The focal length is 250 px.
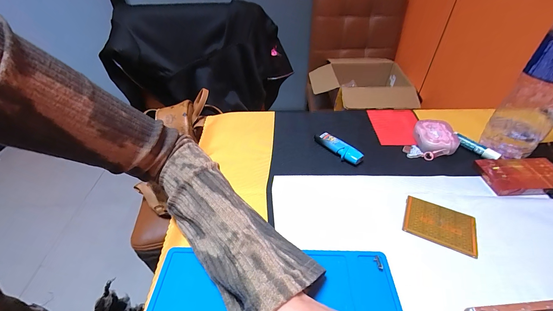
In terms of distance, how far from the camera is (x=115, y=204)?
1291 mm

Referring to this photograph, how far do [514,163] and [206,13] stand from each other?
0.810 m

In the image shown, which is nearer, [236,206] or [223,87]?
[236,206]

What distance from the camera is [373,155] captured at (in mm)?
380

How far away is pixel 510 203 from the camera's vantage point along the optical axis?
31.4 centimetres

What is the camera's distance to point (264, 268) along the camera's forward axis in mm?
201

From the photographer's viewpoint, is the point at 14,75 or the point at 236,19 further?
the point at 236,19

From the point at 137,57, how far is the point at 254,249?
686 millimetres

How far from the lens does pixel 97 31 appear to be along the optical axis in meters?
1.469

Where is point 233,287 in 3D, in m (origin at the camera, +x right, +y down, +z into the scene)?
(-0.036, 0.108, 0.207)

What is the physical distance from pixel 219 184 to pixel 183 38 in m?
0.648

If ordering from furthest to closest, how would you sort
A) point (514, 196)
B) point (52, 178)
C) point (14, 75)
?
point (52, 178) → point (514, 196) → point (14, 75)

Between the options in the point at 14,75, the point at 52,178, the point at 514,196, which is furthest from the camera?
the point at 52,178

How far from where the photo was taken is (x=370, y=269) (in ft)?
0.840

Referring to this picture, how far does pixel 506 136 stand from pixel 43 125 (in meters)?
0.567

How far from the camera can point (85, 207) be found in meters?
1.270

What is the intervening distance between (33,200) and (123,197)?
376mm

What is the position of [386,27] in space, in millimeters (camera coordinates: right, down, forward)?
(506, -585, 1157)

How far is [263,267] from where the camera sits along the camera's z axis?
201 mm

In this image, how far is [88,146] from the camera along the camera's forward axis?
0.231 meters

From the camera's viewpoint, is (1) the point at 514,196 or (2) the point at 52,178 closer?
(1) the point at 514,196

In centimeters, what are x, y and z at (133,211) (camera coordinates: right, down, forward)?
(-73.4, 28.5, 129.3)

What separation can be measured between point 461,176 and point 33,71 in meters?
0.473
